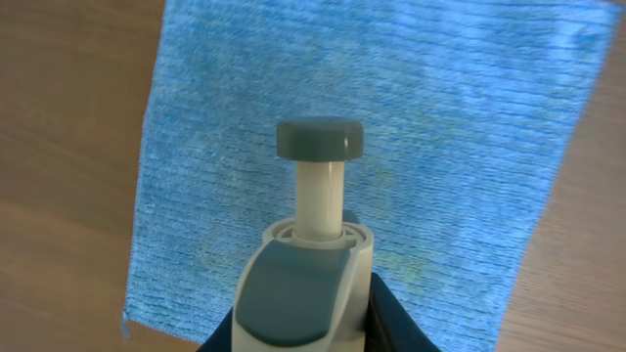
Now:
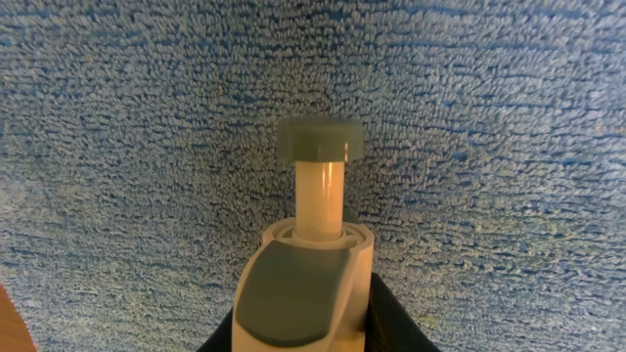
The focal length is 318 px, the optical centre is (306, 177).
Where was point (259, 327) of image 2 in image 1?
on the gripper
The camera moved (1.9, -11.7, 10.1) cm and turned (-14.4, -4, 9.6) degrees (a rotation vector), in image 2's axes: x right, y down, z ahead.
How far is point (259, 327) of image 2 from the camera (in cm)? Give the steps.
Match in image 1: it moves with the camera, so can't triangulate
Estimated depth ≈ 6.2 cm
